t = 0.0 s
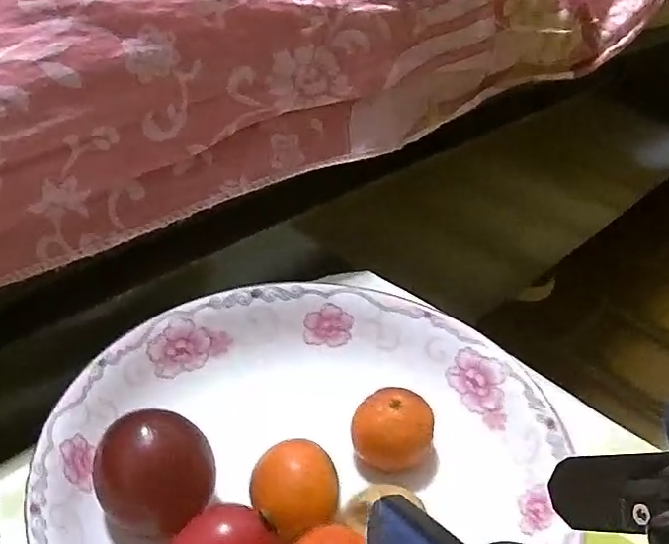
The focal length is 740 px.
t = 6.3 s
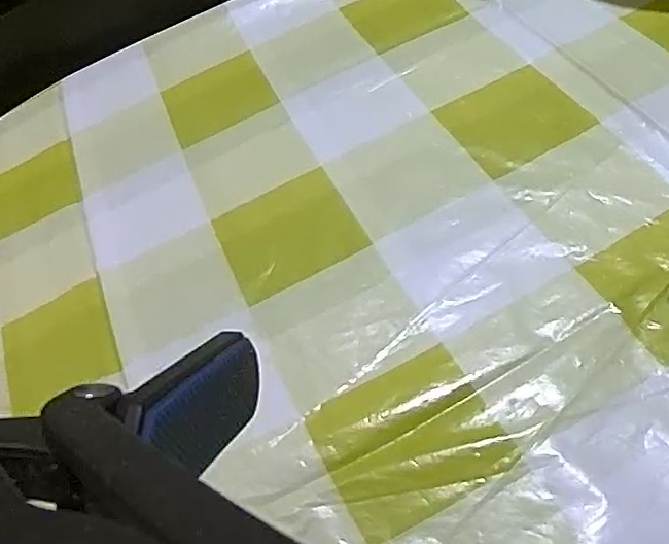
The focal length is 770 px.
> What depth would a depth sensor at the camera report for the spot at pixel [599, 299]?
25.8 cm
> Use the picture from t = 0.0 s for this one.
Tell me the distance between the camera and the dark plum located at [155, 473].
21.8 cm
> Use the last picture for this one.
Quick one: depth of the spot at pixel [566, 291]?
26.4 cm
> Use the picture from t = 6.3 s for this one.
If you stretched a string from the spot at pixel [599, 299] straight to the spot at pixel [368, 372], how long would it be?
8.5 cm
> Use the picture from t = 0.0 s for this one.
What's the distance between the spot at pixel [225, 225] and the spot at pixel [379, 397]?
10.2 cm
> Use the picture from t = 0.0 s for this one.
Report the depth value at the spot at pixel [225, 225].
30.8 cm
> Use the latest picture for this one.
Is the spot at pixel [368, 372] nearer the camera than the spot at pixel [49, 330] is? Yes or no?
Yes
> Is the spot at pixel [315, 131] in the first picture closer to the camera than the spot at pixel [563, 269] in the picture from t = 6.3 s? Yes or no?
No
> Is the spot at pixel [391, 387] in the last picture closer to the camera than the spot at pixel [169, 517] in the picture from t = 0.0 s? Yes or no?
No
